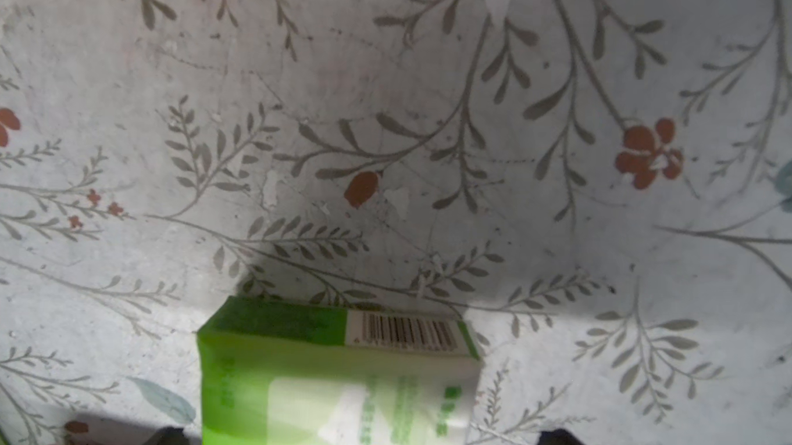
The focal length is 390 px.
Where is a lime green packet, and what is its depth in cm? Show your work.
Location: (339, 394)
Edges: (202, 396), (467, 425)
Span in the image = sqrt((467 - 202)^2 + (425 - 396)^2) = 267 px
Actual span: about 6.9 cm
Distance from the camera = focal length * actual span / span in the image = 390 * 6.9 / 267 = 10.1 cm
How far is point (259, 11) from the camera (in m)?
0.098
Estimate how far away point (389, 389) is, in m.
0.098
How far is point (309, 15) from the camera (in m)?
0.099
